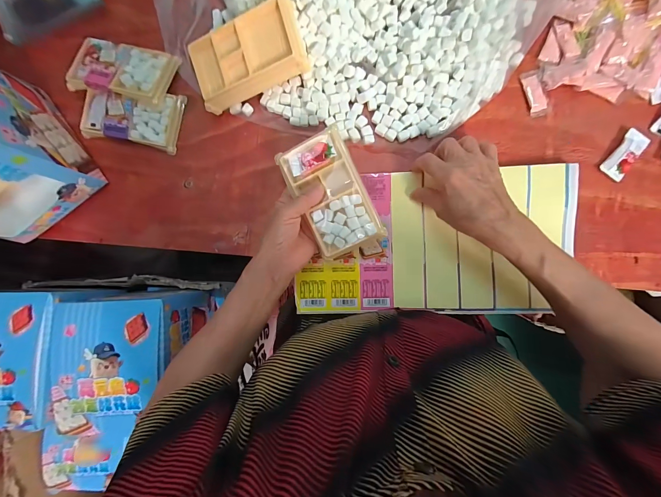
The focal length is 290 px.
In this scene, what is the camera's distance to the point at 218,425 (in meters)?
0.24

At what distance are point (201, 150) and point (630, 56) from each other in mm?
531

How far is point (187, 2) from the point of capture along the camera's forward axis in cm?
38.7

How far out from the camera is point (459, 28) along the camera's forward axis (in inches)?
13.55

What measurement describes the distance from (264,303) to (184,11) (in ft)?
1.31

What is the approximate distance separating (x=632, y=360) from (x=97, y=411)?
0.57 m

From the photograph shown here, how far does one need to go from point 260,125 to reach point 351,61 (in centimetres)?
13.9

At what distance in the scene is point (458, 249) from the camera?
0.36 meters

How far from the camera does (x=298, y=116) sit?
0.37 m

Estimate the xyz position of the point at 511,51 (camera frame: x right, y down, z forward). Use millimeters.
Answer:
(215, -234, 348)

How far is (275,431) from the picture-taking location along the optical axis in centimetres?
21.8

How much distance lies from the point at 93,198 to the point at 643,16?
701mm

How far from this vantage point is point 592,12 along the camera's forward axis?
1.092 feet

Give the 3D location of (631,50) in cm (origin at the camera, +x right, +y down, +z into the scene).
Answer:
(34.4, -22.6, 33.4)

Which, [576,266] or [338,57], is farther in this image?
[338,57]

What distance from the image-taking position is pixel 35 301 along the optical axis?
0.37 meters

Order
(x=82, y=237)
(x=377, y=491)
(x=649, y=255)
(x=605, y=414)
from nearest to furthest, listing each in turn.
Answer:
(x=377, y=491) < (x=605, y=414) < (x=649, y=255) < (x=82, y=237)

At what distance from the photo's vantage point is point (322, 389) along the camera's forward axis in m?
0.24

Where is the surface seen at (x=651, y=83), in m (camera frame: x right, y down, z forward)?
(0.365, -0.187, 0.333)

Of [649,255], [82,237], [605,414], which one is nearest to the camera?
[605,414]

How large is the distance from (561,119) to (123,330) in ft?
1.93

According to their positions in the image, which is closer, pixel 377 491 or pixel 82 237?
pixel 377 491

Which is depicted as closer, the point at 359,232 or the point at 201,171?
the point at 359,232
